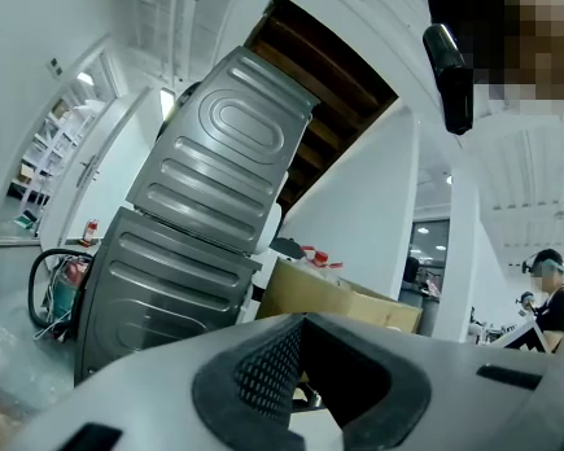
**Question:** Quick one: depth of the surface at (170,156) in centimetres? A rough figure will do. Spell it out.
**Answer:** Sixty centimetres.

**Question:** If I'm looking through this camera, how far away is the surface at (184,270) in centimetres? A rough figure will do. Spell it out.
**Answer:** Sixty-one centimetres.

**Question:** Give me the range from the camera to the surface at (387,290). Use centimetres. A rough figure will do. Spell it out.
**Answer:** One hundred three centimetres.

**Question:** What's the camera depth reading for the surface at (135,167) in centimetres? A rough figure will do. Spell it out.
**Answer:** Two hundred eighty-three centimetres.

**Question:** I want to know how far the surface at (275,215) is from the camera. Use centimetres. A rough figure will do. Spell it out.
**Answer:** Eighty centimetres.

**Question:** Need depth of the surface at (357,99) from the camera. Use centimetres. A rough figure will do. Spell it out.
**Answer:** One hundred forty-nine centimetres.

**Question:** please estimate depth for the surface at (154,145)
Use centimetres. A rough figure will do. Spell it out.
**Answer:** Fifty-eight centimetres.

